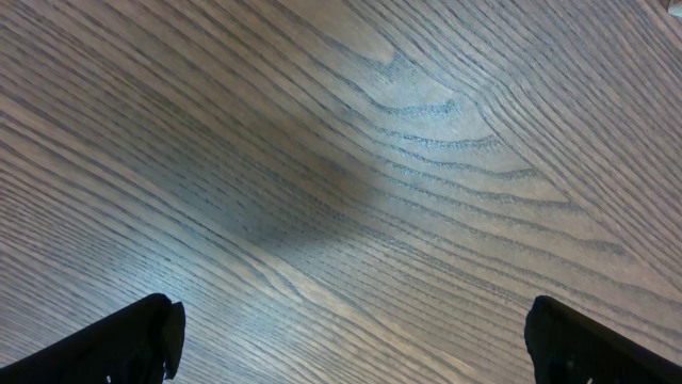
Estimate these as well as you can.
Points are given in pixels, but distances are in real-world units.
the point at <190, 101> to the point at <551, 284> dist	9 inches
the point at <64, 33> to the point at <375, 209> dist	7 inches
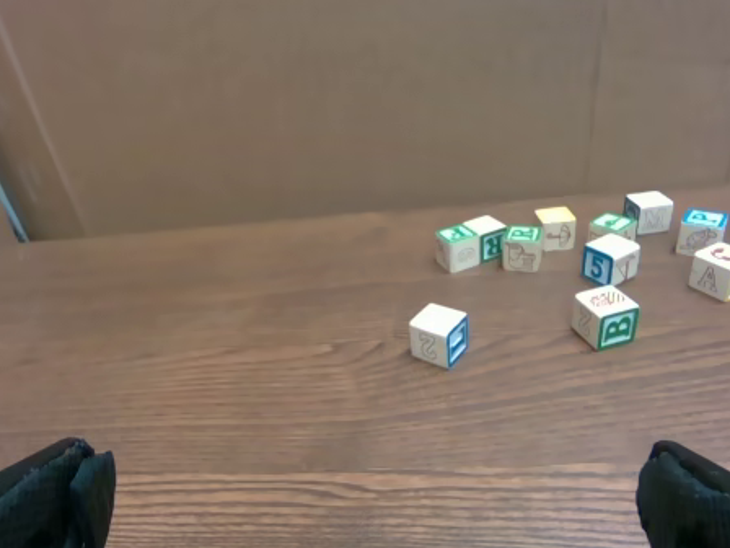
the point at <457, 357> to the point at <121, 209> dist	21 inches
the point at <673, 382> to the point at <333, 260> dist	12 inches
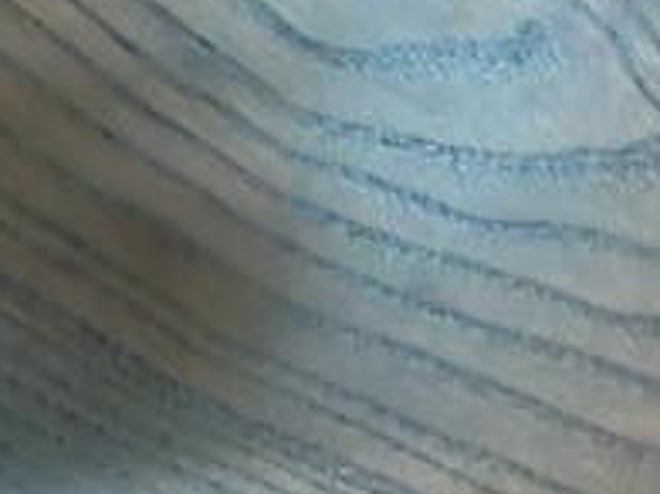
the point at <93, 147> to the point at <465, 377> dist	3 inches
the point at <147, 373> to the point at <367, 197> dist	2 inches
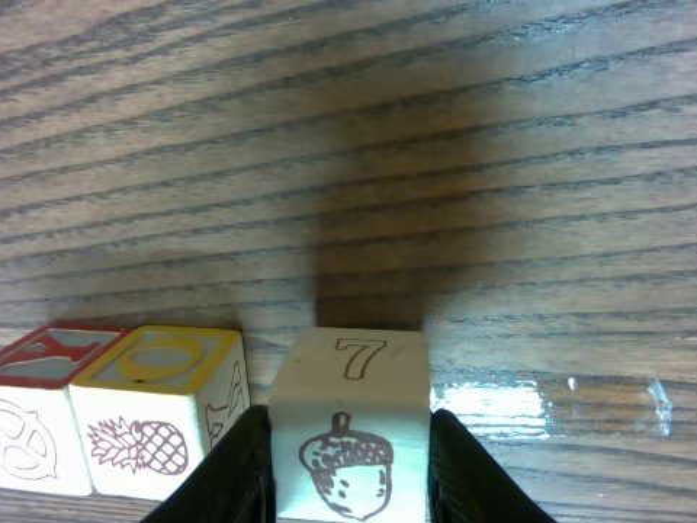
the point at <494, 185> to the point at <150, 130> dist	3 inches
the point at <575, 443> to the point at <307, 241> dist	3 inches
